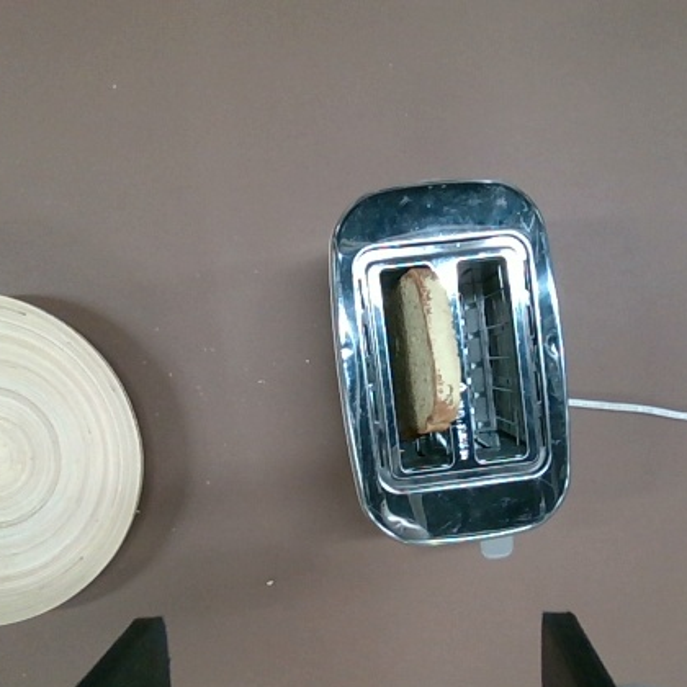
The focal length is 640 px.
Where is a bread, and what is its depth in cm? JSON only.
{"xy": [424, 350], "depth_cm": 41.2}
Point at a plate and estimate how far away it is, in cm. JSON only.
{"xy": [7, 453], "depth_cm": 58.9}
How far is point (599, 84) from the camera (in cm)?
59.9
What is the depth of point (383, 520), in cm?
43.3
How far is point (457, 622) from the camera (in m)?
0.623
